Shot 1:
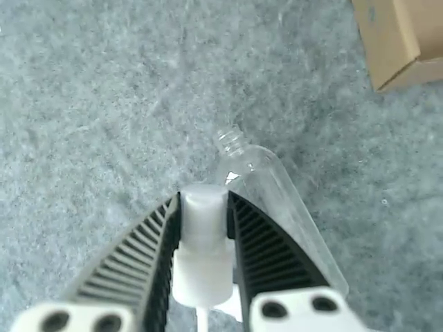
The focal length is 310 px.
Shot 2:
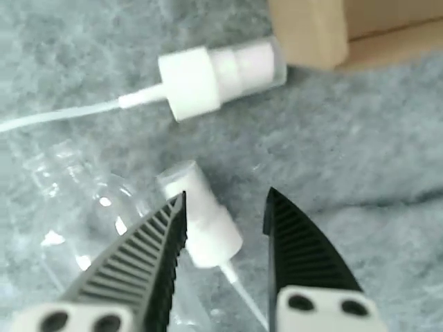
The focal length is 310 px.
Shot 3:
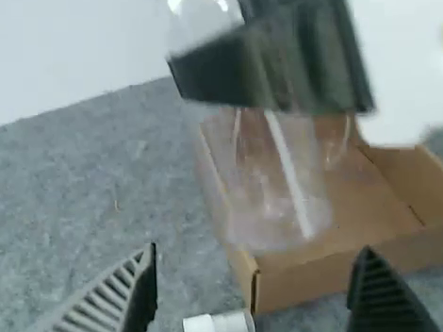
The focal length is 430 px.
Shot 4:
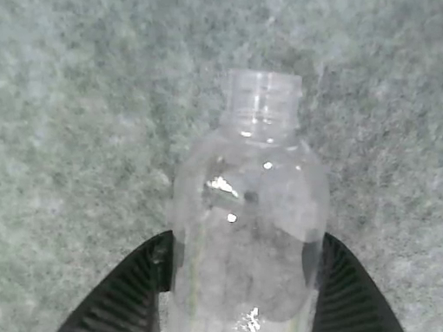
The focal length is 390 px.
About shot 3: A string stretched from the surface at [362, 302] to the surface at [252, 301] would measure 172 mm.
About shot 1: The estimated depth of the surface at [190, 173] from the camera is 210 mm.
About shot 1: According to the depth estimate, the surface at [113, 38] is 218 mm from the camera.
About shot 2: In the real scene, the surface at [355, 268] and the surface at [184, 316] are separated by 87 mm, point to point.
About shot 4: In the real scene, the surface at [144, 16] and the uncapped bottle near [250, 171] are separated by 52 mm, point to point.
